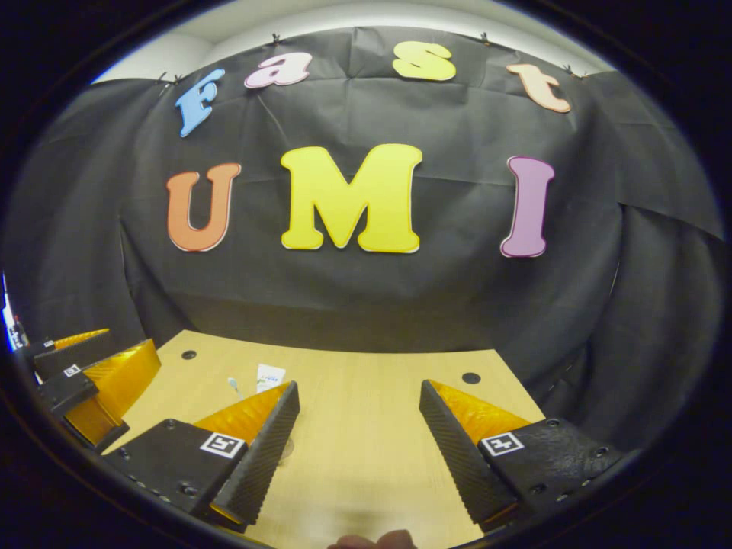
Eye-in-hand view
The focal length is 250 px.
What's the z-distance of the surface at (441, 345) from the camera in metres?
0.629
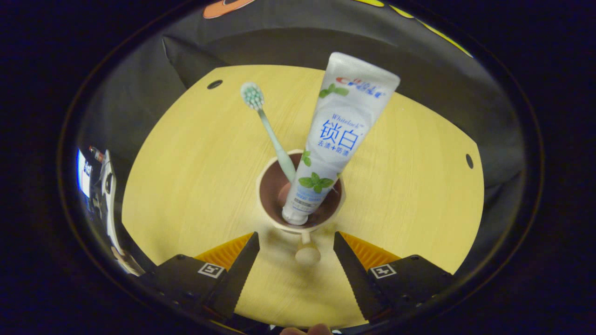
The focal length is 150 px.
What's the z-distance of the surface at (235, 224) from the camera in metres?
0.226
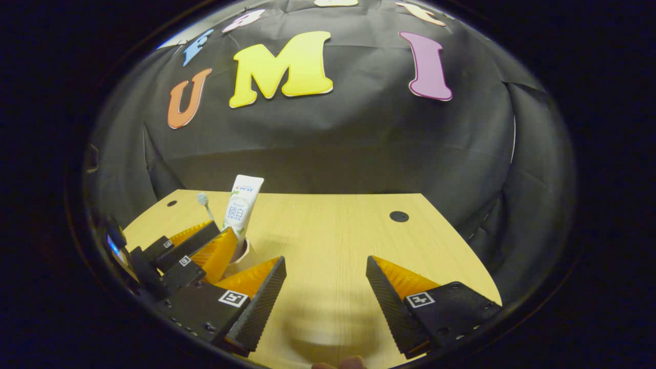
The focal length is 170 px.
What's the z-distance of the surface at (348, 143) from the camera in metres?
0.427
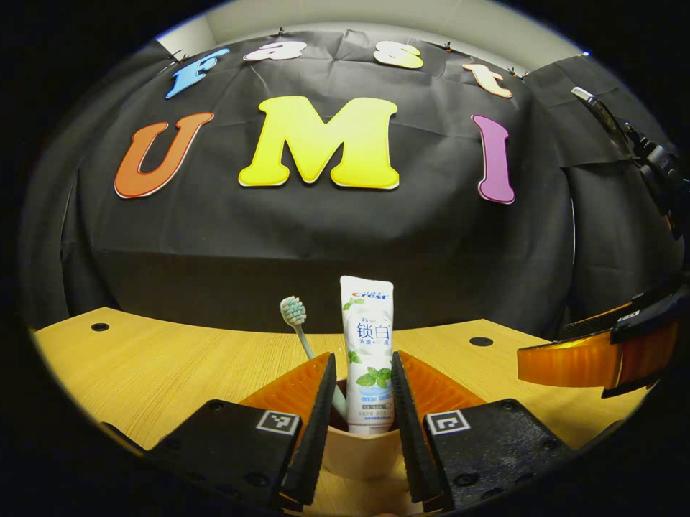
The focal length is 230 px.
What's the z-distance of the surface at (426, 244) from the camera in metres?
0.483
